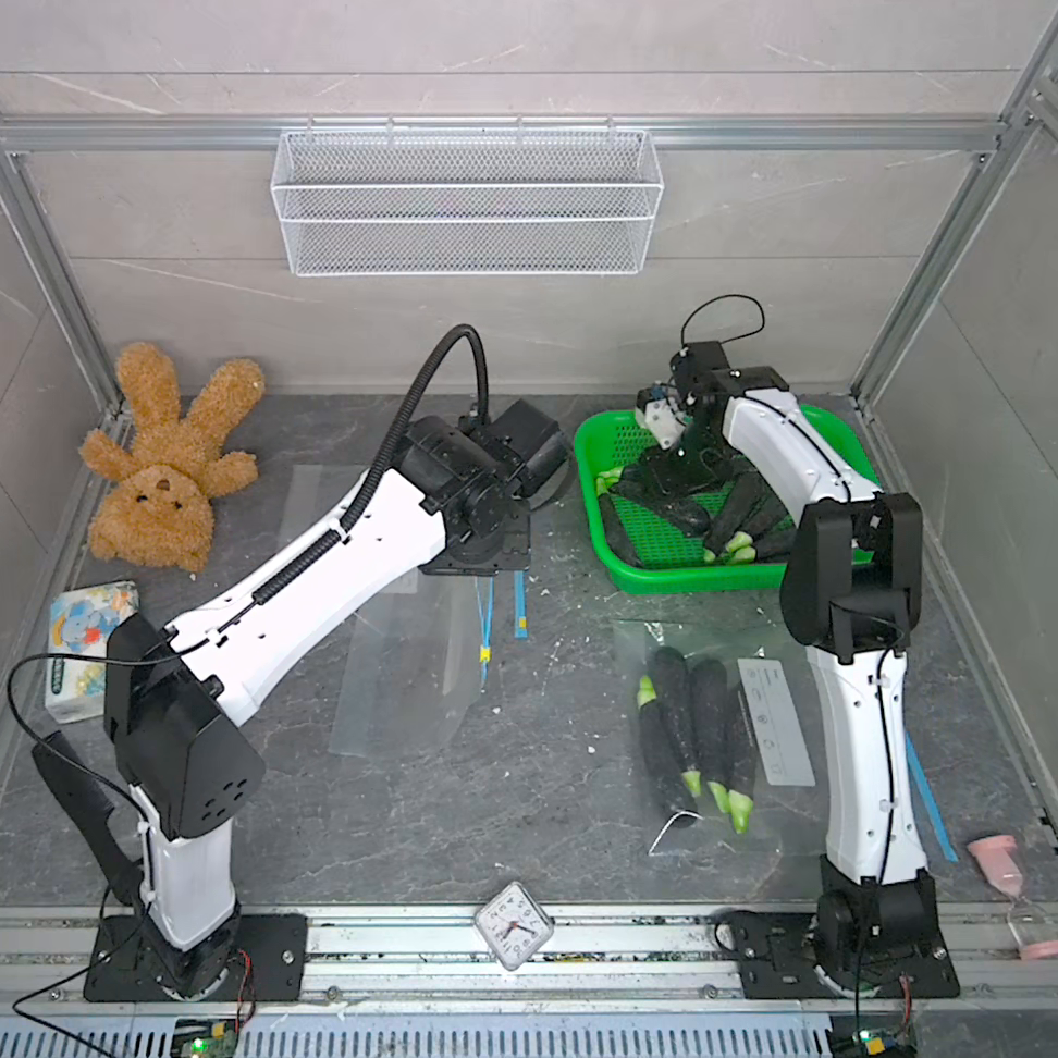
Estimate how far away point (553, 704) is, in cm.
91.8
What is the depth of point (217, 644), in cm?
46.5
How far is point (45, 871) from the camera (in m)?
0.804
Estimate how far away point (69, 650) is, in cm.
89.7
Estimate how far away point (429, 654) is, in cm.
96.2
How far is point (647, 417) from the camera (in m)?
1.019
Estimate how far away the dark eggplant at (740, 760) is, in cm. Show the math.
Actual size ≈ 15.2 cm
Edge pixels: (740, 685), (740, 835)
Size in the image = 835 - 685 = 150 px
Focal length ≈ 790 px
Depth = focal length · actual size / size in the image = 790 · 15.2 / 150 = 80.1 cm
